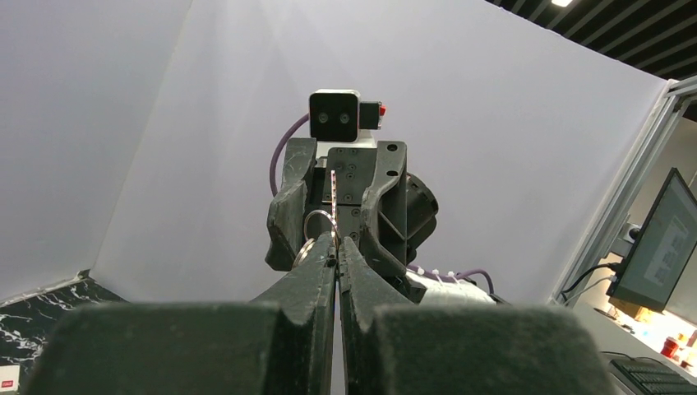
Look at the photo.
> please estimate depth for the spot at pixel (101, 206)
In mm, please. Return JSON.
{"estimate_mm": 876}
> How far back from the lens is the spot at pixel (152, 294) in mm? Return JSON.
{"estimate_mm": 905}
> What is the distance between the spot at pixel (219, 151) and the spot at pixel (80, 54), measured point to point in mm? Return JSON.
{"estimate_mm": 315}
